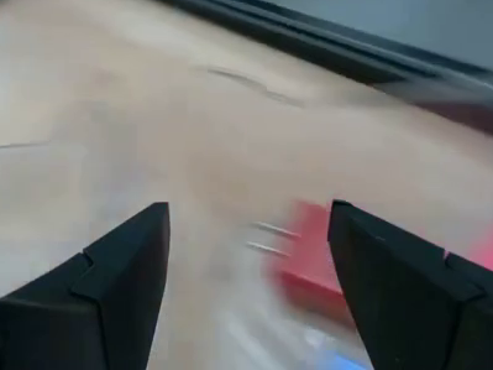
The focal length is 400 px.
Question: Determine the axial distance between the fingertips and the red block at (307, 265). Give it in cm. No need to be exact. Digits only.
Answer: 6

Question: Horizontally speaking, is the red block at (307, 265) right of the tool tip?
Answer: Yes

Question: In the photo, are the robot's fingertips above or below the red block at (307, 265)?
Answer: Above

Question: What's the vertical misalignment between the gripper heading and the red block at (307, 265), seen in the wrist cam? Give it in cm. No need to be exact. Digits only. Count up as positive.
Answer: -6

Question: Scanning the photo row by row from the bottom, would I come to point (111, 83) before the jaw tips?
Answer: No

